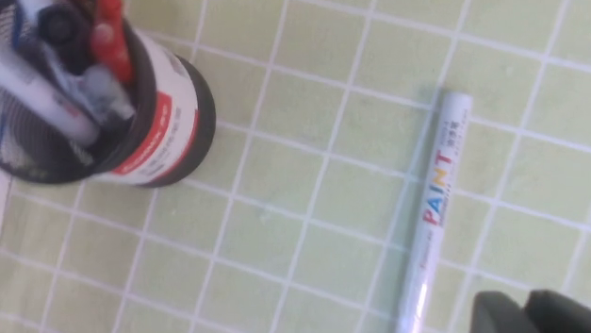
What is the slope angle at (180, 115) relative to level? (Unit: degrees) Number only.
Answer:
90
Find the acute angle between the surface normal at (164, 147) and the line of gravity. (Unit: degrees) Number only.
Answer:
89
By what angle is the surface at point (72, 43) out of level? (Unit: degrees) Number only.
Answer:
53
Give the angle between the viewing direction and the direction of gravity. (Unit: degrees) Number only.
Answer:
12
